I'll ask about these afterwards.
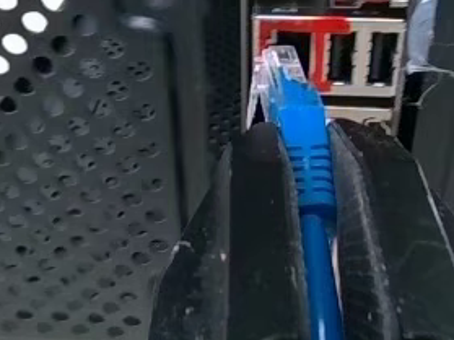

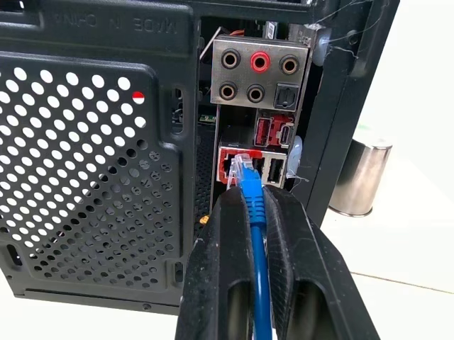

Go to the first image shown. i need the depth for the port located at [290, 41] 13.5 cm
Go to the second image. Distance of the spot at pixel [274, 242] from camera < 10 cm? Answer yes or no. Yes
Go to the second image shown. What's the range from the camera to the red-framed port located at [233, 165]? 13.3 cm
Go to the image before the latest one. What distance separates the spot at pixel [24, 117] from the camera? 14.7 cm
